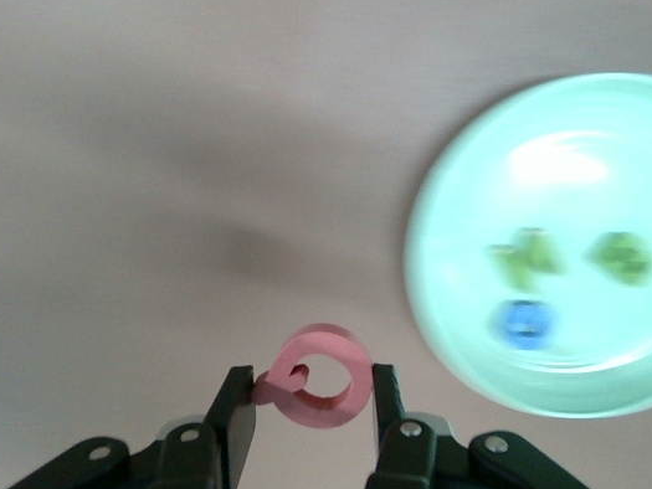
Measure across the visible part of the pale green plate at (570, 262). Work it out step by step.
Physical span ≈ 19.5 cm
Edges: (571, 77), (571, 416)
Apparent span = 416 - 77 = 339 px
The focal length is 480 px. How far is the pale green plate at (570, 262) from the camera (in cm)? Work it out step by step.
Depth = focal length × physical span / apparent span = 480 × 19.5 / 339 = 27.6 cm
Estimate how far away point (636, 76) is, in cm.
24.1
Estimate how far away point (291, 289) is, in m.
0.299
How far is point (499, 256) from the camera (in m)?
0.285
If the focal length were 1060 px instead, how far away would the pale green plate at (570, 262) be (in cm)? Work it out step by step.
Depth = focal length × physical span / apparent span = 1060 × 19.5 / 339 = 61.0 cm
